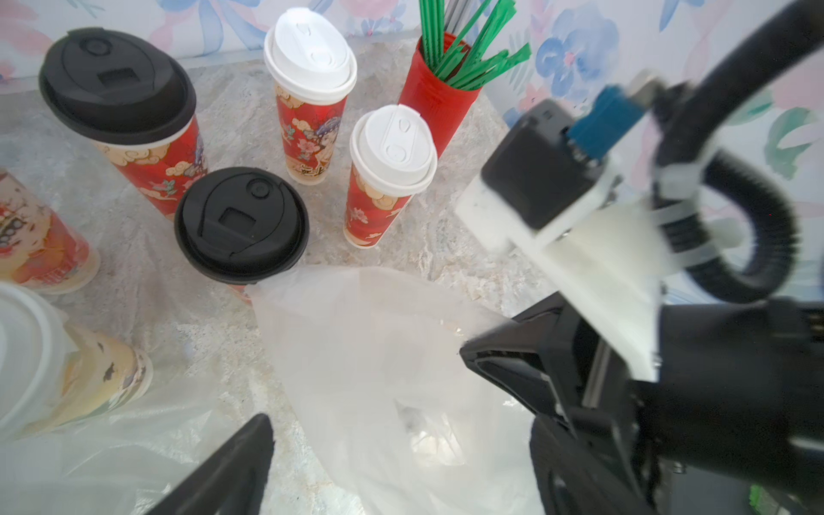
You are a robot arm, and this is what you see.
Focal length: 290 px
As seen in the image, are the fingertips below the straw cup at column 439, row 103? Yes.
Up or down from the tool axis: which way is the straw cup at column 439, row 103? Up.
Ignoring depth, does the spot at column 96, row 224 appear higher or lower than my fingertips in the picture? Higher.
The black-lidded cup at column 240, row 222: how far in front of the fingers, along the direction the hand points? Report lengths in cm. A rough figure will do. About 13 cm.
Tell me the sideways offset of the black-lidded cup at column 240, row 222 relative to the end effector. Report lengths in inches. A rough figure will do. Left 5 in.
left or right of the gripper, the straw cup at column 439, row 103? Right.
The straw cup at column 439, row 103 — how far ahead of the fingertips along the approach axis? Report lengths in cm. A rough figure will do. About 39 cm.
